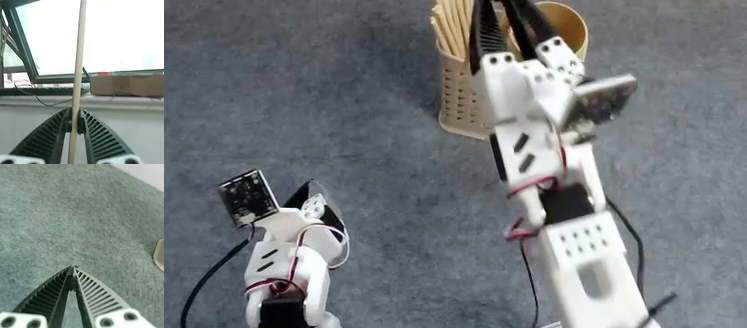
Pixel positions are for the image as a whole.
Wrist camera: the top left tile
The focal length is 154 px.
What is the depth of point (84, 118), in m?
0.11
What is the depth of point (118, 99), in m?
0.38
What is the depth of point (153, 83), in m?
0.35
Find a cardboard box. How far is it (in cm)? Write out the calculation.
Pixel: (128, 86)
Edge pixels: (129, 74), (130, 96)
Span in the image = sqrt((130 - 129)^2 + (96 - 74)^2) = 22 px
Actual span ≈ 5.2 cm
Depth = focal length * actual span / span in the image = 154 * 5.2 / 22 = 36.4 cm
